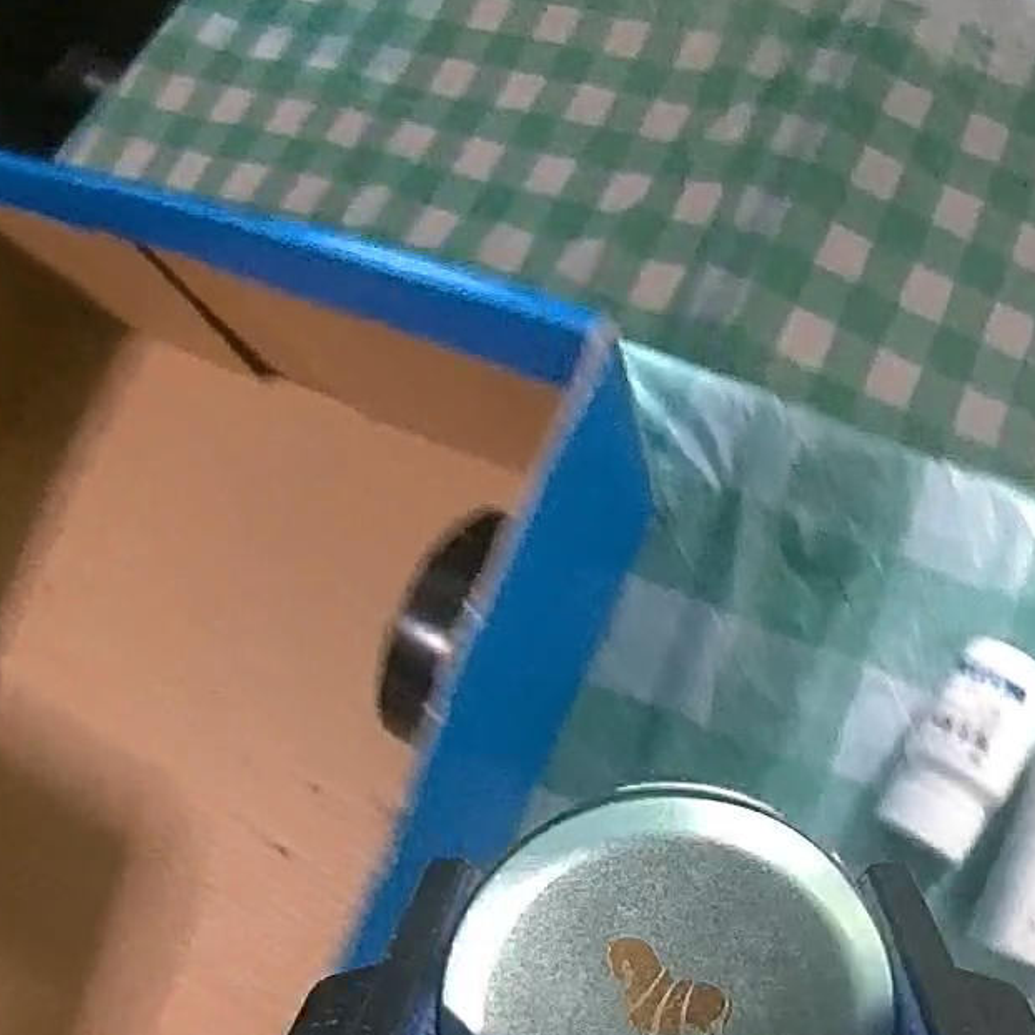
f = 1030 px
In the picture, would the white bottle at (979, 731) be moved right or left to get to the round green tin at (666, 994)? left
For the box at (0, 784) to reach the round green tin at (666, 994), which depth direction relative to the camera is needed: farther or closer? closer
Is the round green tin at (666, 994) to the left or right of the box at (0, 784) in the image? right
